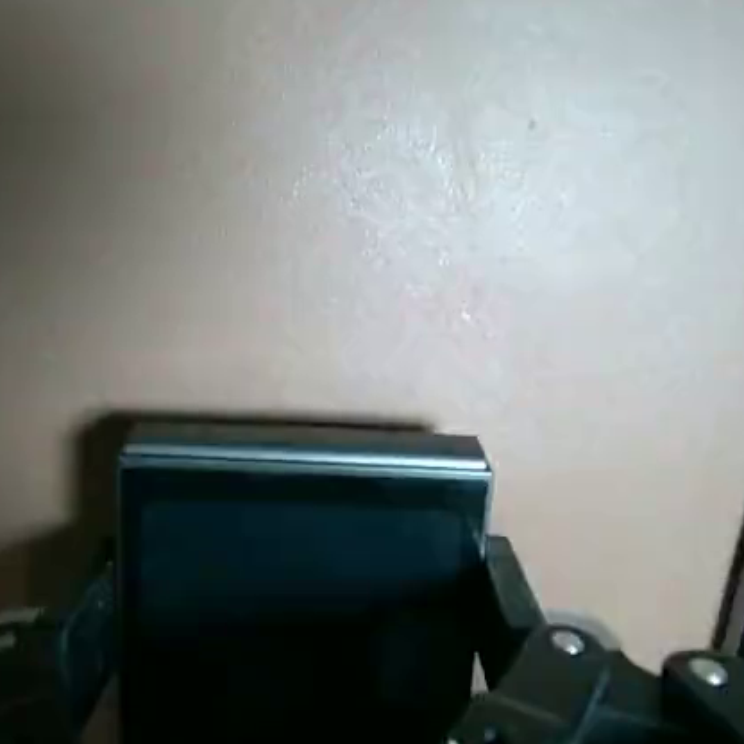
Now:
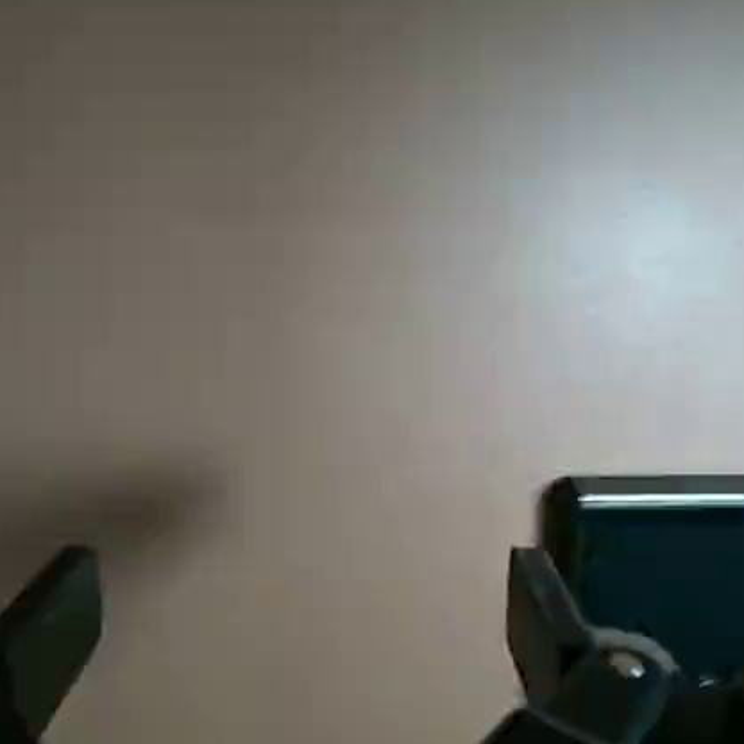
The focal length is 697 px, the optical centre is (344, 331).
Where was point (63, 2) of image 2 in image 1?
out of view
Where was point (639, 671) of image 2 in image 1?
on the gripper
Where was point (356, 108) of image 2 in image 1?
out of view
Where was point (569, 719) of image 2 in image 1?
on the gripper
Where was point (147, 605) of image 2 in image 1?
out of view
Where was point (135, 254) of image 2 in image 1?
out of view
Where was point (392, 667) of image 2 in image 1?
out of view
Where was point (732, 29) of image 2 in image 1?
out of view
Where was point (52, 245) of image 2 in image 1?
out of view
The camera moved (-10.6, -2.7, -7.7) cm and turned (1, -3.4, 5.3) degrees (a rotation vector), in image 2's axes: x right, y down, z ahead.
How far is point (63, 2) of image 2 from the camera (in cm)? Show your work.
In image 1: out of view, so can't triangulate
Depth ≈ 20.2 cm
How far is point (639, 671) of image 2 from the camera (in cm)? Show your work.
In image 1: it moves with the camera, so can't triangulate
Depth ≈ 9.3 cm
